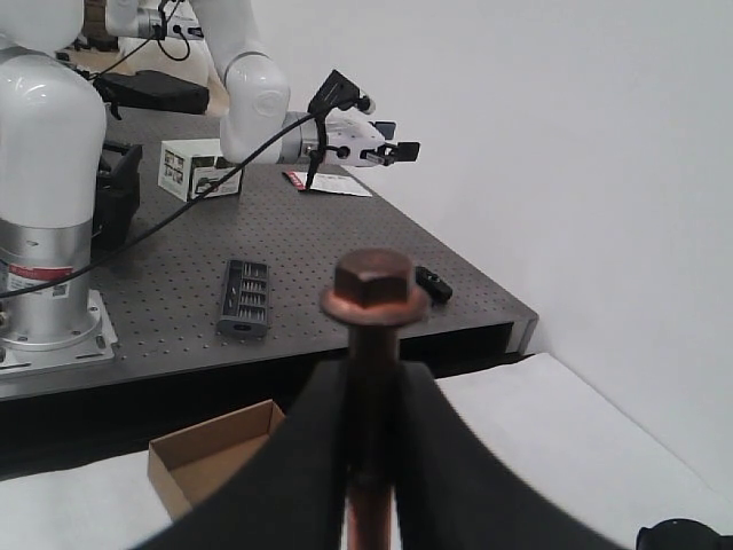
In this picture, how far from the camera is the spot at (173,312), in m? 0.796 meters
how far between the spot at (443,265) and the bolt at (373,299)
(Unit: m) 1.078 meters
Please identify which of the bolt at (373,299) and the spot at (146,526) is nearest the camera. the bolt at (373,299)
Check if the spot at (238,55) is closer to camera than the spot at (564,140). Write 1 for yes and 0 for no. 1
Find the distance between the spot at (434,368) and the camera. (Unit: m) 0.933 meters
